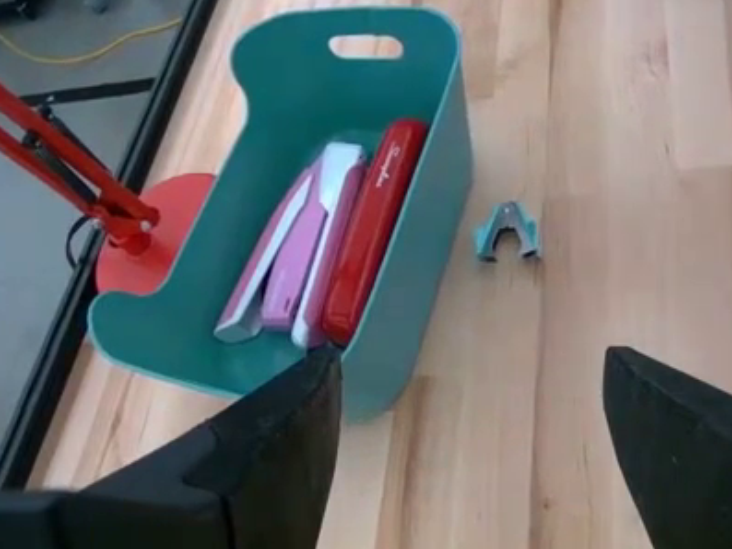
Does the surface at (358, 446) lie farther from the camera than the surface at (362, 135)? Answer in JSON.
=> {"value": false}
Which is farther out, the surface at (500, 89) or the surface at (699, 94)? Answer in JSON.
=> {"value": "surface at (500, 89)"}
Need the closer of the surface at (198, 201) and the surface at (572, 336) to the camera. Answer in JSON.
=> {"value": "surface at (572, 336)"}
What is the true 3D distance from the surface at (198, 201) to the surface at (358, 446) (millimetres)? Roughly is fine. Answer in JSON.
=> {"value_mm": 258}
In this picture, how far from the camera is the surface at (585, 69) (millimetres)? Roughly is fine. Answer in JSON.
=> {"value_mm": 474}
